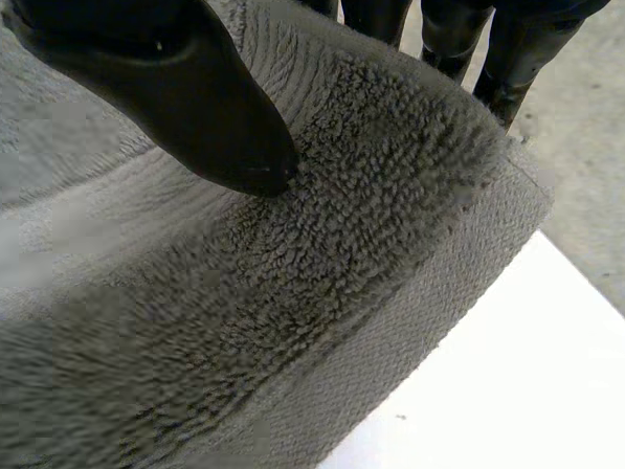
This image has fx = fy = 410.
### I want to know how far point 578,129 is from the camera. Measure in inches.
About 16.9 in.

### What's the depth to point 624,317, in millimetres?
439 mm.

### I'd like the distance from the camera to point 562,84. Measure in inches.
Close to 16.8 in.

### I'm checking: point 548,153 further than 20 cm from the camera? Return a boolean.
True

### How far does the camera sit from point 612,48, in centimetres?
Roughly 39.5 cm.

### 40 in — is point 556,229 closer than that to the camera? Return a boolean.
True

